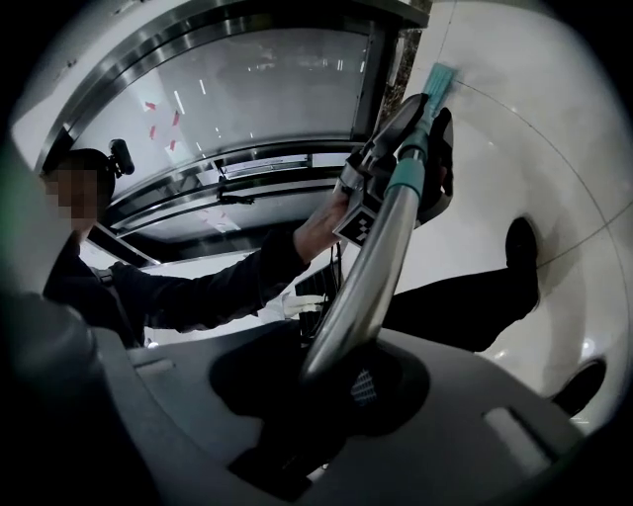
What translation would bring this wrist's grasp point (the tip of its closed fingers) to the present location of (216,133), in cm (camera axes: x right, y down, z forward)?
(-62.3, -78.3, 57.0)

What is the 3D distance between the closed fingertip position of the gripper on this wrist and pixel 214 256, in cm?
198.7

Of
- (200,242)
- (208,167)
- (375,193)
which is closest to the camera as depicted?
(375,193)

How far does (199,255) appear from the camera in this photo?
5.250 ft

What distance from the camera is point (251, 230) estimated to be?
168.1 cm

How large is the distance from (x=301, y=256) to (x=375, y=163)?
19.8 centimetres

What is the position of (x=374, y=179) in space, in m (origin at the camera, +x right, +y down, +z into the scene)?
(0.081, -0.104, 0.195)

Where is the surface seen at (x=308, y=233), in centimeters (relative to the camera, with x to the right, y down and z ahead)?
(-1.7, -3.2, 26.7)

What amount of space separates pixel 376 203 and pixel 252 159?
104.6 cm

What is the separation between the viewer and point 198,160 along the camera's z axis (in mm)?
767

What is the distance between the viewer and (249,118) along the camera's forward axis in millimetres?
662

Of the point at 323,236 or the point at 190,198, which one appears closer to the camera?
the point at 323,236

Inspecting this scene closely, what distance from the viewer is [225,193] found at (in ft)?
3.54

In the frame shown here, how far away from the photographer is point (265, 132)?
77.0 cm

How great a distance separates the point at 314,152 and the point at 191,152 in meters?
0.85

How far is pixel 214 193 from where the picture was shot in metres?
1.06

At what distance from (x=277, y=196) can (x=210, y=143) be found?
0.68m

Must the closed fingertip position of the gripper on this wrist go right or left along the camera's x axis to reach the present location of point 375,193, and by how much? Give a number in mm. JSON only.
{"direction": "right", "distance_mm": 86}

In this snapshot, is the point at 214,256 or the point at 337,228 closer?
the point at 337,228

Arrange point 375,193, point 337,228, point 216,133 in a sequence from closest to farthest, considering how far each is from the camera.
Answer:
point 375,193 → point 337,228 → point 216,133

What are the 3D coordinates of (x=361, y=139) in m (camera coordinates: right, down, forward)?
(0.322, -0.822, 0.928)

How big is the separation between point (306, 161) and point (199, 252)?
5.513 ft

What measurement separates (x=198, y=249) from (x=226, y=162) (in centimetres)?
131.7

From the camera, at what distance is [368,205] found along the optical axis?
0.628 ft

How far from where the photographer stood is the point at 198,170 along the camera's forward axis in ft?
2.73
